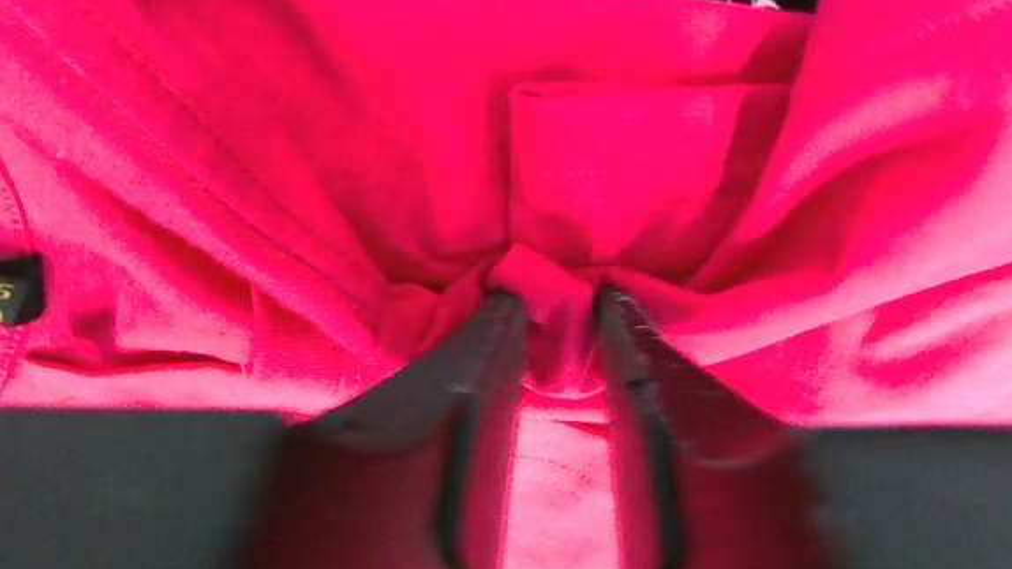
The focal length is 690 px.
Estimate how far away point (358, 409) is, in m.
0.08
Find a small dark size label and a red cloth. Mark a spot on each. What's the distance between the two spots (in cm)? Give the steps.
Small dark size label: pixel (22, 275), depth ≈ 13.4 cm
Red cloth: pixel (288, 140), depth ≈ 12.7 cm
Offset in the image plane ≈ 6.1 cm
Depth offset = 13.4 − 12.7 = 0.7 cm
Distance = √(offset in the image plane² + depth offset²) = √(6.1² + 0.7²) = 6.1 cm
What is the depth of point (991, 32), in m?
0.11
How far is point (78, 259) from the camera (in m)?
0.13
